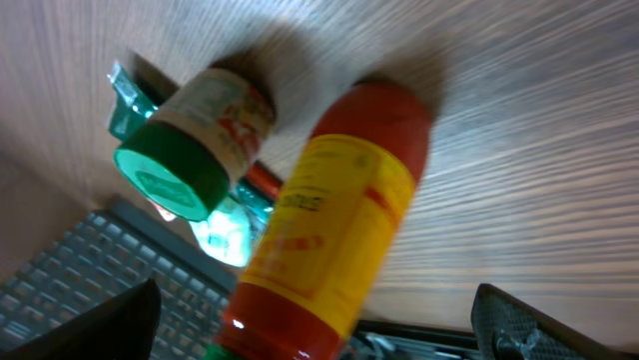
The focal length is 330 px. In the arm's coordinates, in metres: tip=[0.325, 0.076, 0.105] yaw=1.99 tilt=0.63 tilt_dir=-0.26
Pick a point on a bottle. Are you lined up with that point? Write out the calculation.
Bottle: at (342, 204)
Where the gripper would land, going straight down: (403, 108)
Offset right in the picture ≈ -0.008 m
Offset up in the picture ≈ -0.012 m
Picture right, in the arm's axes = (cos(yaw), sin(yaw)) = (cos(1.99), sin(1.99)) = (-0.407, 0.913)
Picture up, in the arm's axes = (-sin(yaw), cos(yaw)) = (-0.913, -0.407)
Move = offset right × picture right + offset up × picture up = -0.008 × (-0.407, 0.913) + (-0.012) × (-0.913, -0.407) = (0.014, -0.002) m
New position = tip + move = (0.325, 0.076) + (0.014, -0.002) = (0.339, 0.074) m
Length of the move = √(0.014² + (-0.002)²) = 0.014 m
Lined up (within 0.02 m)? 0.014 < 0.02, so yes
